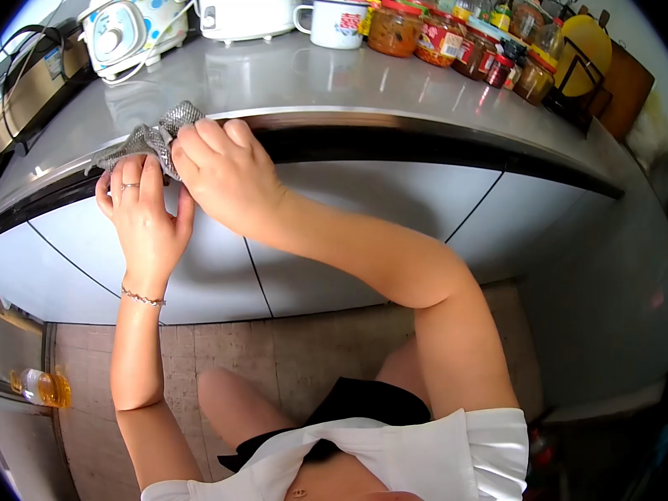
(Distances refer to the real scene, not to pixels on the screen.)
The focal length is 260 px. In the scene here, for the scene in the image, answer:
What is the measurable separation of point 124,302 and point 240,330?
715mm

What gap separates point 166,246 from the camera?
0.636 feet

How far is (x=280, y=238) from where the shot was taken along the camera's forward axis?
21.6 centimetres

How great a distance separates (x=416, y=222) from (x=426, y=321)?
19.2 cm

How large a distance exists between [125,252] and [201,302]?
1.754 ft

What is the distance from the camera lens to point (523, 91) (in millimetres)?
416

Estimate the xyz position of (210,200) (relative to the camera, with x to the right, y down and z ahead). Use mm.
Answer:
(-98, -40, 186)

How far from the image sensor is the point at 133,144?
6.65 inches

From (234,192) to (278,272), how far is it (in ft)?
1.861

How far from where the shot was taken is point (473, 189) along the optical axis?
40.4cm

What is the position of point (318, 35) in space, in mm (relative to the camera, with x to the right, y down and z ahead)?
(-25, -360, 319)

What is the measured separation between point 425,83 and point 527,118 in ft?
1.226

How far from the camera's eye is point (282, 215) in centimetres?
20.7

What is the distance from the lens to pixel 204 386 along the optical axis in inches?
19.38

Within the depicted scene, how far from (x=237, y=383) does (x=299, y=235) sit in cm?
49.0

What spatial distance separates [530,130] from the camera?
535 millimetres

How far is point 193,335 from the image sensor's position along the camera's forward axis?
811 mm

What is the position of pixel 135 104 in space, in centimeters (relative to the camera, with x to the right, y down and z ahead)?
(-36.8, -27.6, 31.2)
